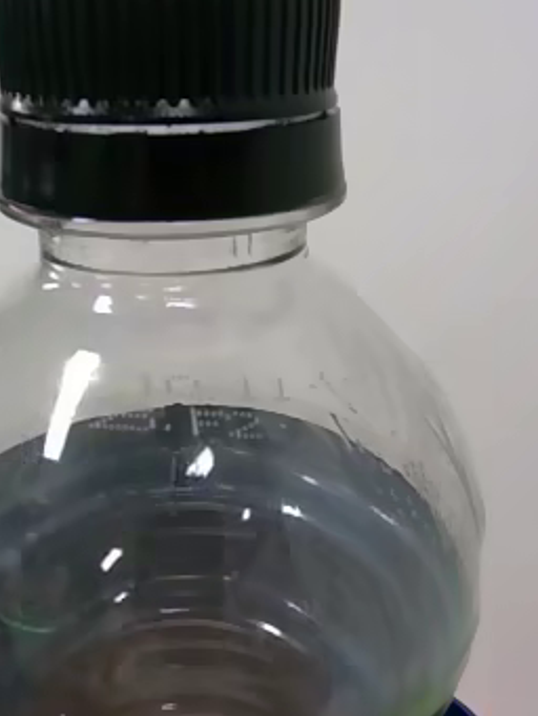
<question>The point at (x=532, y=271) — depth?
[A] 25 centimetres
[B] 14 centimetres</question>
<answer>[A]</answer>
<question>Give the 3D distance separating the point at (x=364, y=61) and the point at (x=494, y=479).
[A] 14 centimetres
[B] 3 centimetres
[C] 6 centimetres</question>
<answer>[A]</answer>
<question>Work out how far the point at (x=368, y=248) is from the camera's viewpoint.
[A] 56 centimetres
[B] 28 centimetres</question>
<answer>[B]</answer>
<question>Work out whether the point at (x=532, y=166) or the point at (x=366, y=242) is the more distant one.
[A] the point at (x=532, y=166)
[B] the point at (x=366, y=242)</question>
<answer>[B]</answer>
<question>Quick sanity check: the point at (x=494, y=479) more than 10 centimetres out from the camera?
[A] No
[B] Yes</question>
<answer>[B]</answer>
